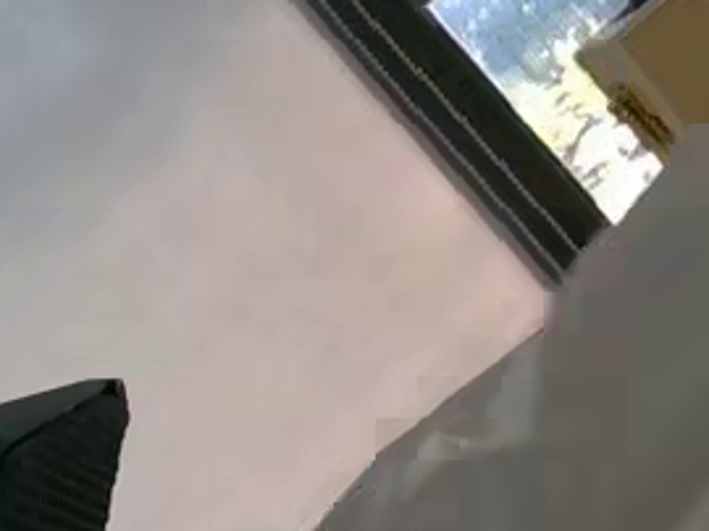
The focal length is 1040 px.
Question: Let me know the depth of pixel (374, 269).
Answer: It's about 0.798 meters away.

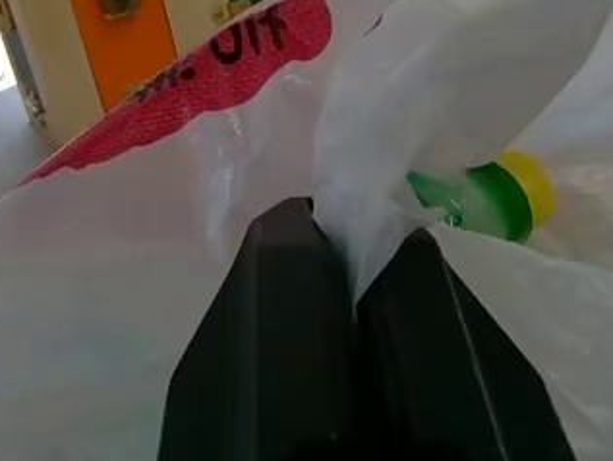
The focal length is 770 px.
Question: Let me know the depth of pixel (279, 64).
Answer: It's about 0.120 meters away.

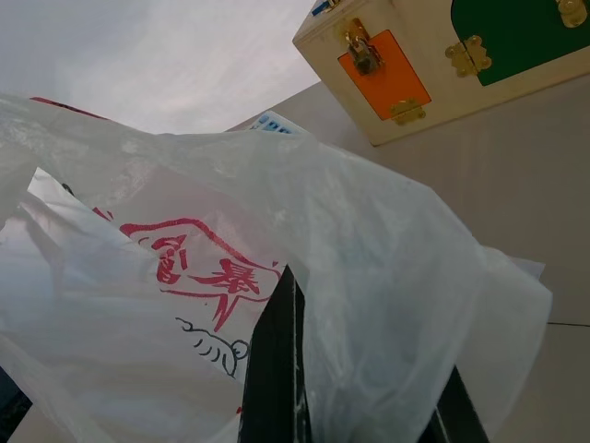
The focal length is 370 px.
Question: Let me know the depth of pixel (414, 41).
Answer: It's about 0.279 meters away.

